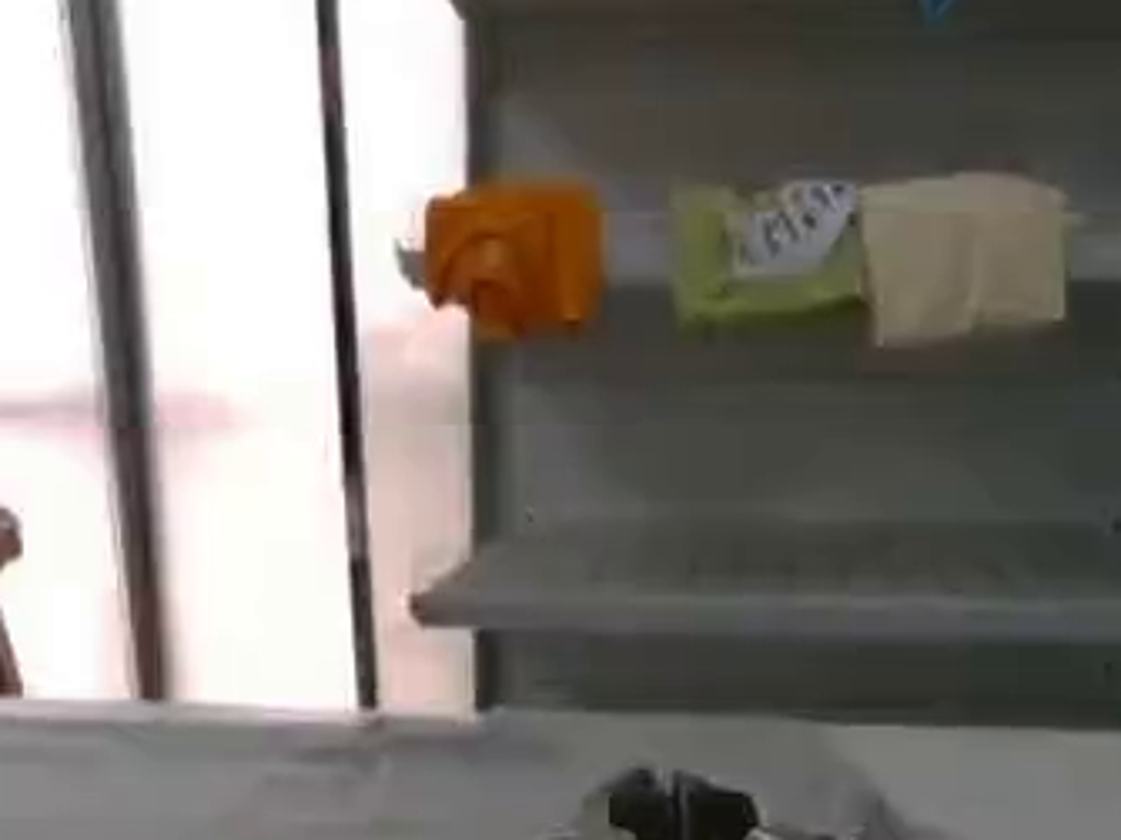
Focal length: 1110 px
Input: Do you know how wide the orange garment at pixel (513,232) is?
A: 10.9 centimetres B: 17.7 centimetres
Output: B
Input: Hey, how wide's the beige garment at pixel (965,232)?
A: 30.6 centimetres B: 18.9 centimetres
Output: B
Input: How far does the orange garment at pixel (513,232) sit from the beige garment at pixel (965,232)?
A: 79.3 centimetres B: 44.5 centimetres
Output: B
Input: Can you tell how far the beige garment at pixel (965,232) is from the camera?
A: 307.9 centimetres B: 107.3 centimetres C: 152.4 centimetres D: 216.6 centimetres
Output: B
Input: Depth reading at the orange garment at pixel (513,232)?
A: 185.4 centimetres B: 111.4 centimetres
Output: B
